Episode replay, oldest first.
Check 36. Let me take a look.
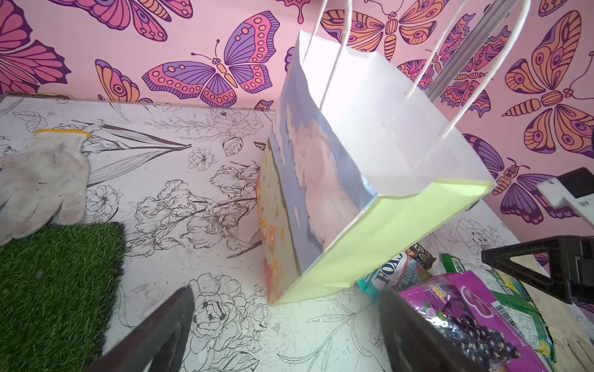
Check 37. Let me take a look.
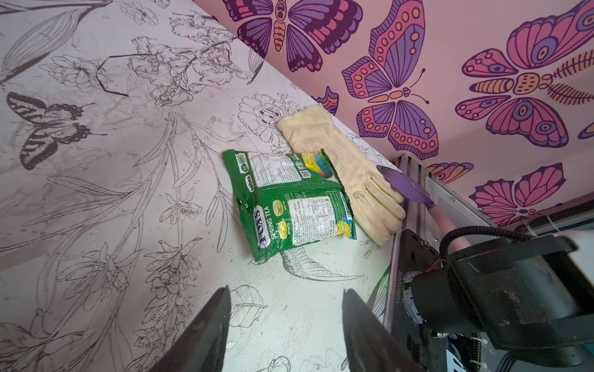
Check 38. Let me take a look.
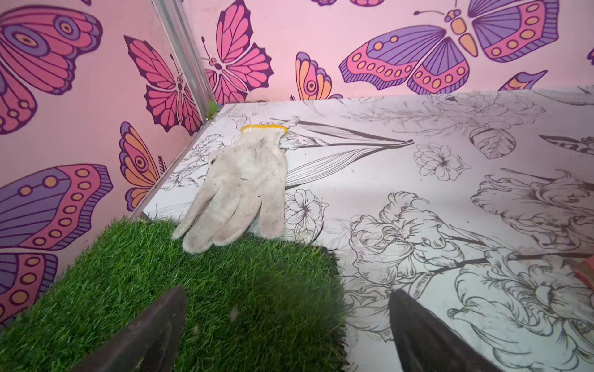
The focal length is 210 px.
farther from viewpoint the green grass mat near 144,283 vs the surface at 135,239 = surface at 135,239
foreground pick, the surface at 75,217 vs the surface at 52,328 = surface at 52,328
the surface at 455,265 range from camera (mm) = 173
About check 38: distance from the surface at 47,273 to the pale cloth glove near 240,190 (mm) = 235
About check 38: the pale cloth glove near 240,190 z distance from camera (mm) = 260
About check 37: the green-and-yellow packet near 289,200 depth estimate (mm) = 236
